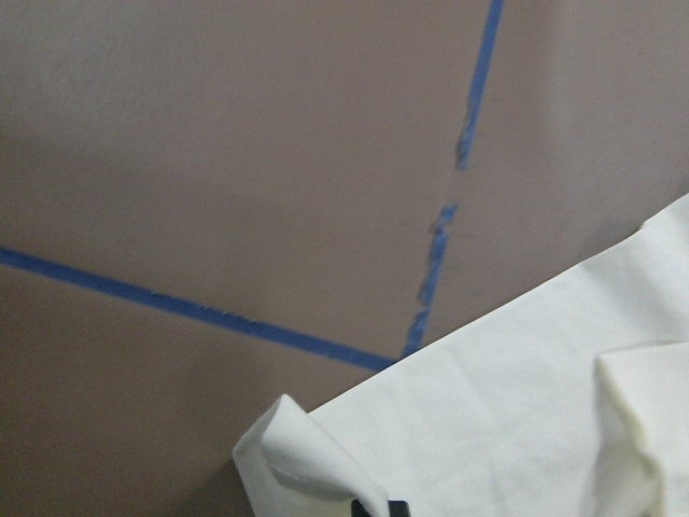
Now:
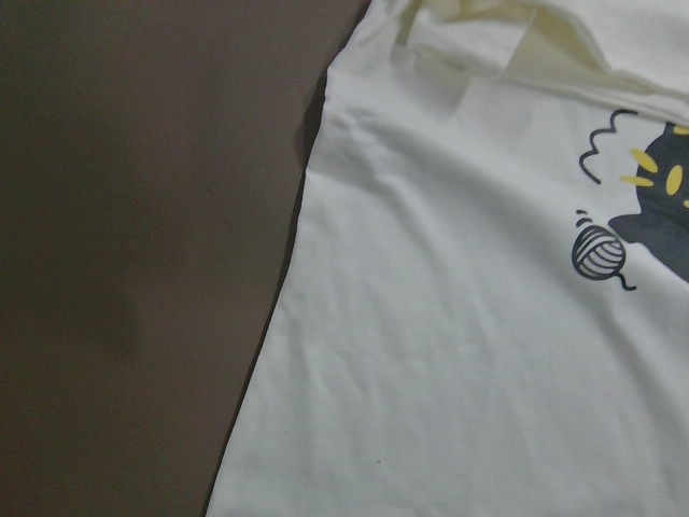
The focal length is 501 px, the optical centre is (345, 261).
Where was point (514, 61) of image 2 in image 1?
out of view
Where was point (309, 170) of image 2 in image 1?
out of view
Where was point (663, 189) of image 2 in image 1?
out of view
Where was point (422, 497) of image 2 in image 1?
out of view
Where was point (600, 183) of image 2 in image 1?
out of view
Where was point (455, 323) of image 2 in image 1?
out of view
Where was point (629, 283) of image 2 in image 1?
out of view
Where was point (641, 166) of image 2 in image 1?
out of view
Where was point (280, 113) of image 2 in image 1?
out of view
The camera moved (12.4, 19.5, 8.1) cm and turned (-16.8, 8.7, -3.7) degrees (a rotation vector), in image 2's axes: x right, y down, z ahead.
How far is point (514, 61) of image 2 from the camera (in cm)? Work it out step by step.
In image 1: out of view, so can't triangulate
Estimated depth ≈ 27.5 cm
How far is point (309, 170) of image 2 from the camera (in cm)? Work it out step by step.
In image 1: out of view, so can't triangulate
Estimated depth ≈ 25.1 cm
